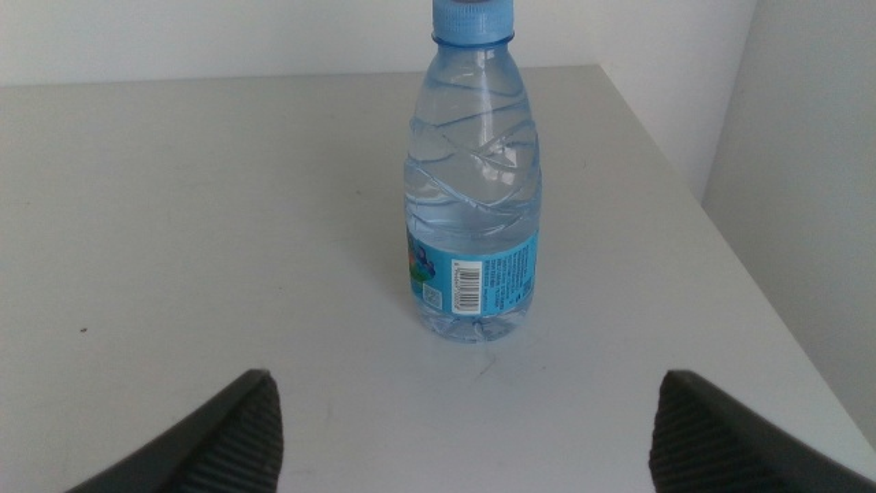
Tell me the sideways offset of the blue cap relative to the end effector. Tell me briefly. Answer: It comes to 1.1cm to the right.
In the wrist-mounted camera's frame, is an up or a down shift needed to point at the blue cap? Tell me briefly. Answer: It's up.
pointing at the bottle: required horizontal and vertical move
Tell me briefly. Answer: Jog 0.7cm to the right and 1.0cm up.
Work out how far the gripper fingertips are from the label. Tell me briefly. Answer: roughly 17.1cm
